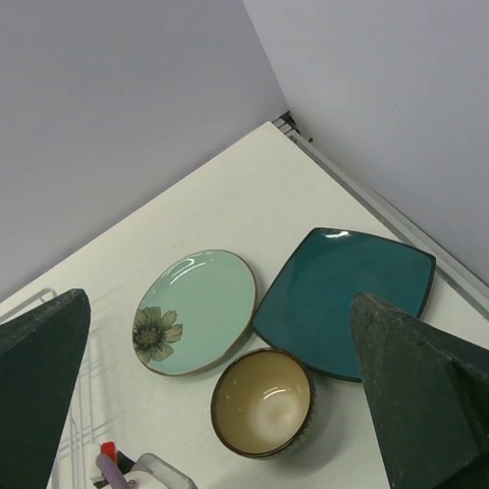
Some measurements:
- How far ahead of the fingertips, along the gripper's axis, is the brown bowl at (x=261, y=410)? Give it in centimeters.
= 9.1
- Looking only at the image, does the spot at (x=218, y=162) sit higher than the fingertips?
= yes
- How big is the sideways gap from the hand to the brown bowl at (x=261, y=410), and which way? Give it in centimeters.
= 4.1 right
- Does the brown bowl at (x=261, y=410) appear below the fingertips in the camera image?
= yes
